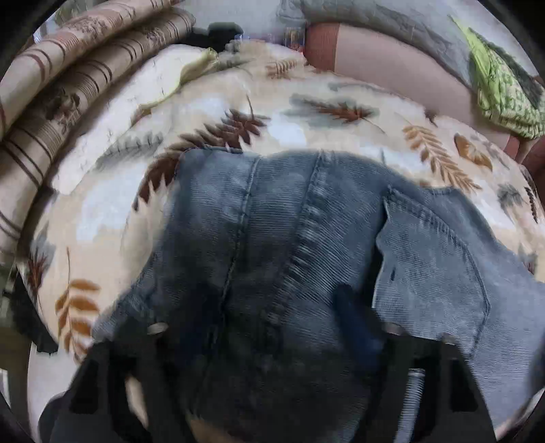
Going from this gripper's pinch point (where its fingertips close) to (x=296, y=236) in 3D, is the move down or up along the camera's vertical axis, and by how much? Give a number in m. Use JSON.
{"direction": "up", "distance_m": 0.033}

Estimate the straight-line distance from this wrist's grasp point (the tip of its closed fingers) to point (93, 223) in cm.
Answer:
17.5

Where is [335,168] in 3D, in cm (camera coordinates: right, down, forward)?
(3.9, -4.0, 11.9)

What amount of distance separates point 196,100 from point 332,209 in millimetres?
200

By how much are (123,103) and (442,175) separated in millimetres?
508

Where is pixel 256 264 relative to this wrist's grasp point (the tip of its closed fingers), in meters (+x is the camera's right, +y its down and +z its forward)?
(-0.007, -0.020, -0.034)

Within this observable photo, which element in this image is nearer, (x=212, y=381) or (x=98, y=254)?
(x=212, y=381)

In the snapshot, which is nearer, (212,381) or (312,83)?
(212,381)

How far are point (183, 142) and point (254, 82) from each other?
0.692 ft

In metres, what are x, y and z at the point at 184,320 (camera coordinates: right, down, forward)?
(-0.035, 0.035, 0.074)

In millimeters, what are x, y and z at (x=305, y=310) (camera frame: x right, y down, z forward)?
(15, 33, 86)

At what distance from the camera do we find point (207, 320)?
3.25 inches

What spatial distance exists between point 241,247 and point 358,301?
0.060 m

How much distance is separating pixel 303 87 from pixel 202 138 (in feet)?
0.867

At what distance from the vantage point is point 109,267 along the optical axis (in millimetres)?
122

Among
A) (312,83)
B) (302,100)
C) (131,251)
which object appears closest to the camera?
(131,251)

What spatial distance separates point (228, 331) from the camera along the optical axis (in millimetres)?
88

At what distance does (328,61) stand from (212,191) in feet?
1.845

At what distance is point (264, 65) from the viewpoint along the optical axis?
14.97 inches

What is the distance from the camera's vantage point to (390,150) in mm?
209

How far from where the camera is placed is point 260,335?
0.085 metres

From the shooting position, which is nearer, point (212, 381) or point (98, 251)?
point (212, 381)

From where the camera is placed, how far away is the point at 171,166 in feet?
0.502

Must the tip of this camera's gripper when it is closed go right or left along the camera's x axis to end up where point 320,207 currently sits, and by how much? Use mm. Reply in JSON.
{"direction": "right", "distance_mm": 26}

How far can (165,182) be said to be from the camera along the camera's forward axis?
0.147m

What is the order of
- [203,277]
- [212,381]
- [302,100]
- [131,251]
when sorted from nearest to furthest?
[212,381]
[203,277]
[131,251]
[302,100]

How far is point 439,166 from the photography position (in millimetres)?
207
